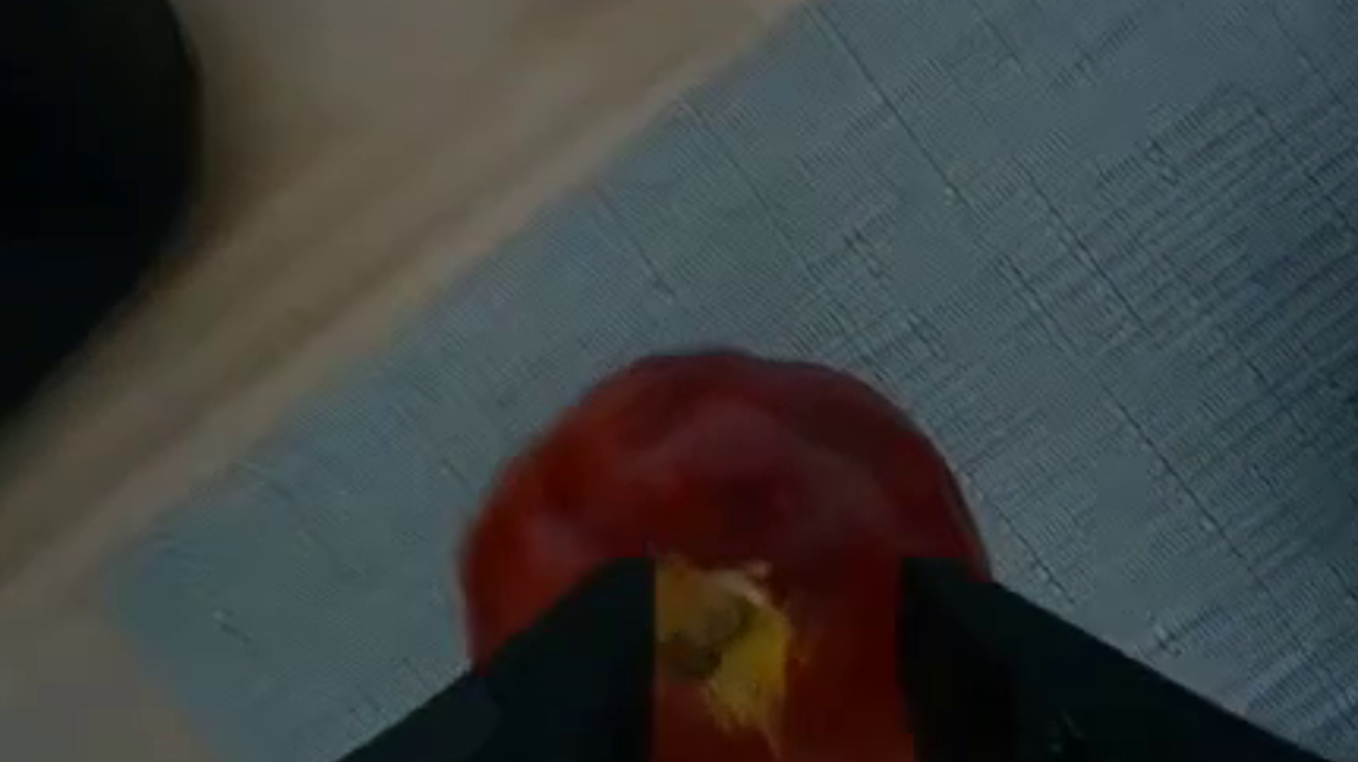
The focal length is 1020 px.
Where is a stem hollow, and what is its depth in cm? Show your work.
Location: (732, 650)
Opposite edges: (712, 722), (728, 569)
Apparent size = sqrt((728 - 712)**2 + (722 - 569)**2) = 154 px
True size ~ 1.7 cm
Depth = focal length * true size / apparent size = 1020 * 1.7 / 154 = 11.3 cm
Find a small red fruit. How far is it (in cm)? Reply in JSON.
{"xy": [726, 467], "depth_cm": 12.1}
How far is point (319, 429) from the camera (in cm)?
20.0
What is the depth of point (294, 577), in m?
0.20
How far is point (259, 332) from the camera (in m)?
0.20
